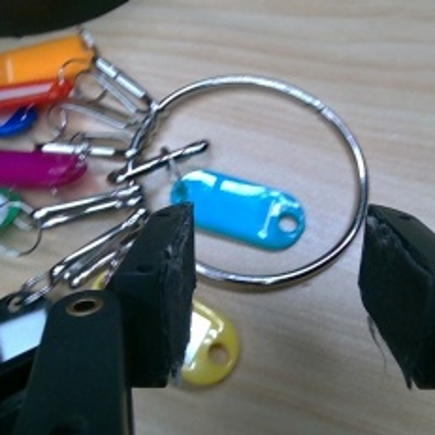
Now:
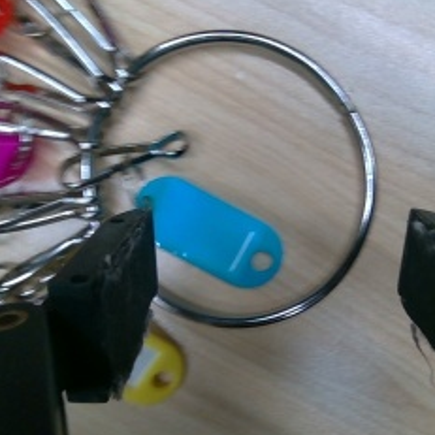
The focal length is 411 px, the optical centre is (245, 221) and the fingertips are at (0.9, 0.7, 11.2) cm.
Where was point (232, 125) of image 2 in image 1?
[238, 134]
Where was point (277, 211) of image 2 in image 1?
[290, 184]
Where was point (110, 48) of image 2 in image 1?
[143, 96]
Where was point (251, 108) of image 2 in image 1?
[250, 122]
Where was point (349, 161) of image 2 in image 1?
[334, 142]
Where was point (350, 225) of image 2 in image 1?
[353, 185]
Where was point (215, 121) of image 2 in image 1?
[225, 133]
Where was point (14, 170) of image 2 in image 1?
[72, 175]
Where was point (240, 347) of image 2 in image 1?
[283, 308]
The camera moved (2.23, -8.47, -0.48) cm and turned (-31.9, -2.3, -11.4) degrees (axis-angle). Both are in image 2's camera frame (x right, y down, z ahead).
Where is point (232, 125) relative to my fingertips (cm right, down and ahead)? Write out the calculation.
Same point in image 1: (238, 134)
Lens distortion: small
Corrected for the turn = (238, 134) rotated by (31.9, 2.3, 11.4) degrees = (308, -170)
Shift in y = -170 - 125 = -295 px
Pixels from centre = -170 - 221 = -391 px
Depth = (focal length * move down - pixels from centre * move ahead) / shift = (411 * (-8.47) - (-391) * (-0.48)) / (-295) = (-3481.17 - 187.68) / (-295) = -3668.85 / (-295) = 12.4 cm
Right of the camera = (x - centre x) * depth / focal length = (232 - 245) * 12.4 / 411 = -0.4 cm
Down from the camera = (y - centre y) * depth / focal length = (125 - 221) * 12.4 / 411 = -2.9 cm
From the fingertips = (right, down, depth) - fingertips = (-0.4, -2.9, 12.4) - (0.9, 0.7, 11.2) = (-1.3, -3.6, 1.2) cm
If I closed now, would that point be between the fingertips? no
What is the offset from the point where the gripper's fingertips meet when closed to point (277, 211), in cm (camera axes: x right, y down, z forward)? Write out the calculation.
Same point in image 1: (290, 184)
Lens distortion: small
Corrected for the turn = (290, 184) rotated by (31.9, 2.3, 11.4) degrees = (355, -73)
Shift in y = -73 - 211 = -284 px
Pixels from centre = -73 - 221 = -294 px
Depth = (focal length * move down - pixels from centre * move ahead) / shift = (411 * (-8.47) - (-294) * (-0.48)) / (-284) = (-3481.17 - 141.12) / (-284) = -3622.29 / (-284) = 12.8 cm
Right of the camera = (x - centre x) * depth / focal length = (277 - 245) * 12.8 / 411 = 1.0 cm
Down from the camera = (y - centre y) * depth / focal length = (211 - 221) * 12.8 / 411 = -0.3 cm
From the fingertips = (right, down, depth) - fingertips = (1.0, -0.3, 12.8) - (0.9, 0.7, 11.2) = (0.1, -1.0, 1.6) cm
If I closed now, would that point be between the fingertips? no
